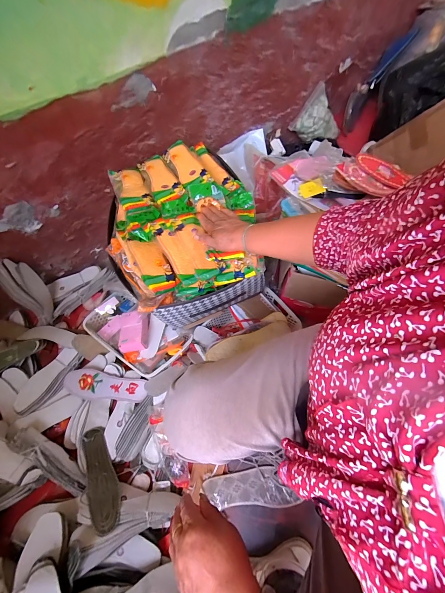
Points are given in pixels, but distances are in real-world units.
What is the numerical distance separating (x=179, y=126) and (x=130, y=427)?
3.082 ft

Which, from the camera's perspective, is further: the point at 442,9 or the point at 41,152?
the point at 442,9

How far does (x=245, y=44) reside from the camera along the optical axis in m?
0.808

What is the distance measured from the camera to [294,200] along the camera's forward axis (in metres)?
0.659

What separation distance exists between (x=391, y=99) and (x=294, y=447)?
1.459m

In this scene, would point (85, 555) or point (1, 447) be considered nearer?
point (85, 555)

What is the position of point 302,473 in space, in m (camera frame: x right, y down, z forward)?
(0.077, 0.172, 0.243)

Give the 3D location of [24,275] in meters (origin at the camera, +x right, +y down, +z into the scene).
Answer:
(-0.624, -0.067, 0.789)

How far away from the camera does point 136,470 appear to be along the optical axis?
65.5 centimetres

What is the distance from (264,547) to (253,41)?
1.441m

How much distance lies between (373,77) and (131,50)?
1.242 m

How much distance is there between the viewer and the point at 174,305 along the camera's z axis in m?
0.558

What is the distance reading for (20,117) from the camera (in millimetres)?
579

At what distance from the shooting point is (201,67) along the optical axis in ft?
2.523

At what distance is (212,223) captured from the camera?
0.551 metres

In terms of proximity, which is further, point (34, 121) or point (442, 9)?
point (442, 9)

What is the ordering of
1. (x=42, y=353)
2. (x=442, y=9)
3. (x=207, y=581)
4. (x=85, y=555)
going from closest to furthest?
(x=207, y=581)
(x=85, y=555)
(x=42, y=353)
(x=442, y=9)

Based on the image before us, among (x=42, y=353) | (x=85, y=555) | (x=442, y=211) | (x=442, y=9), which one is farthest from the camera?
(x=442, y=9)

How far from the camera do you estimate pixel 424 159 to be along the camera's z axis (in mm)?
700

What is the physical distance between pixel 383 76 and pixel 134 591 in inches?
81.65

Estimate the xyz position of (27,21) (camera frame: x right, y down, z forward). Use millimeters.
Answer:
(-381, -537, 488)

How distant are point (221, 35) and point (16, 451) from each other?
127.6 centimetres

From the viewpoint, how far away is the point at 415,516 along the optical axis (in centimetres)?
14.0
